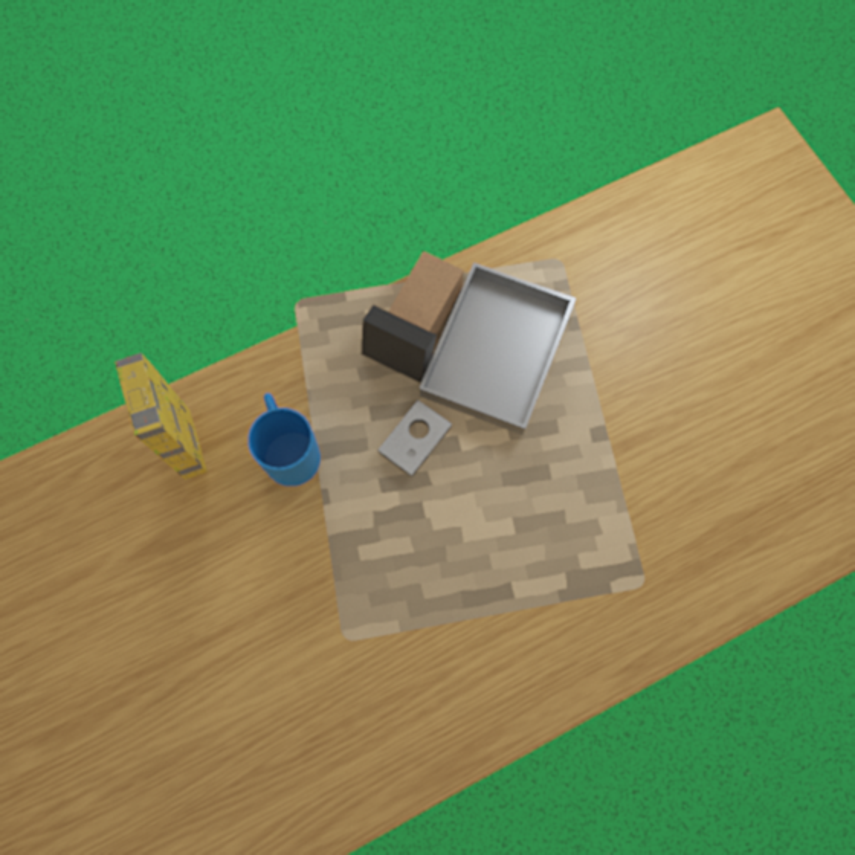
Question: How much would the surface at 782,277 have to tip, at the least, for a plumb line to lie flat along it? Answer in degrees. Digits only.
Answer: 90

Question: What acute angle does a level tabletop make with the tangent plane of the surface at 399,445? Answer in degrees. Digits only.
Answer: 1

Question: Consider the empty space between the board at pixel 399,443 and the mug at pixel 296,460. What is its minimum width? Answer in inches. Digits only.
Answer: 2.7

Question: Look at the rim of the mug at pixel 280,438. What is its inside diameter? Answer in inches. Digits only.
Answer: 2.6

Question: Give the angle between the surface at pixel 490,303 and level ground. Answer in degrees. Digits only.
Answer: 0

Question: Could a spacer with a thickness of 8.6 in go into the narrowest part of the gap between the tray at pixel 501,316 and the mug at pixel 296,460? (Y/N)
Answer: N.

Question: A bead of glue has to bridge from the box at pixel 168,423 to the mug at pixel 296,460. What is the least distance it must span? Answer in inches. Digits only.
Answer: 2.6

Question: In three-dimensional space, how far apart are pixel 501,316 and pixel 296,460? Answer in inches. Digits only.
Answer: 12.4

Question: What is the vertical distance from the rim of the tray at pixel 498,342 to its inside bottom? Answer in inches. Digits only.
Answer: 1.0

